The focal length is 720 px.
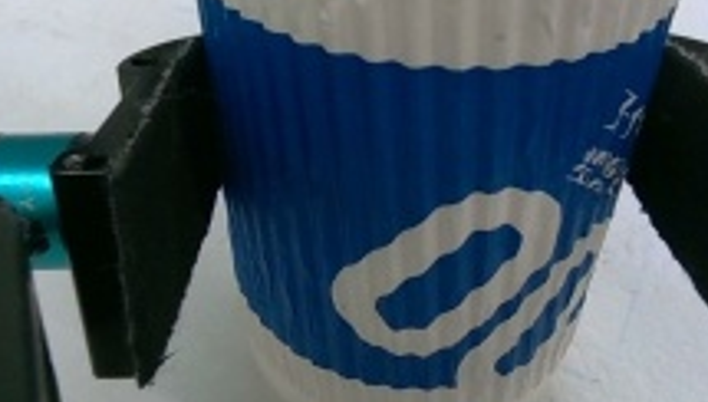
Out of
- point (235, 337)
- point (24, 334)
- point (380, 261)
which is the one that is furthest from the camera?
point (235, 337)

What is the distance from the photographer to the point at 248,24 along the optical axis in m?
0.075

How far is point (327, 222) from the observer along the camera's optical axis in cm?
8.4

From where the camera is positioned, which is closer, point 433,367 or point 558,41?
point 558,41

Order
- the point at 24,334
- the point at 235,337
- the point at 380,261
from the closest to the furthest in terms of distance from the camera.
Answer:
1. the point at 24,334
2. the point at 380,261
3. the point at 235,337

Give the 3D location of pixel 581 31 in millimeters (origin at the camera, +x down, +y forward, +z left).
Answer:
(-17, 68, -22)

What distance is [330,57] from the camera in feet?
0.231

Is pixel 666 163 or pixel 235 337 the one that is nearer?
pixel 666 163

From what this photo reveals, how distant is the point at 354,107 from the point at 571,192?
0.093 feet

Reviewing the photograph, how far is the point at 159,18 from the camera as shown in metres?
0.197

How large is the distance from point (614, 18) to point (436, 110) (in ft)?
0.066

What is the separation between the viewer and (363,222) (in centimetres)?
8.1

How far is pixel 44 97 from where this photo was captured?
0.589 feet

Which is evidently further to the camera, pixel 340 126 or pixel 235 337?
pixel 235 337

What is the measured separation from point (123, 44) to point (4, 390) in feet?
0.503

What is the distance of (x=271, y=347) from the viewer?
0.353 feet

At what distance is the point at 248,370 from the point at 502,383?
56 millimetres

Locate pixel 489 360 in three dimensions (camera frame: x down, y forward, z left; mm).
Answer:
(20, 95, -18)

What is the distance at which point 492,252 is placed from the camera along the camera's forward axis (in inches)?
3.26

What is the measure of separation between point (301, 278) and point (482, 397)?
30 millimetres

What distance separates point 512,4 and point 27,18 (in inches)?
6.83

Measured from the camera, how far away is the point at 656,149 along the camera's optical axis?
0.096 meters

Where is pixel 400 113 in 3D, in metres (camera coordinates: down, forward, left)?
(-0.009, 0.072, -0.005)
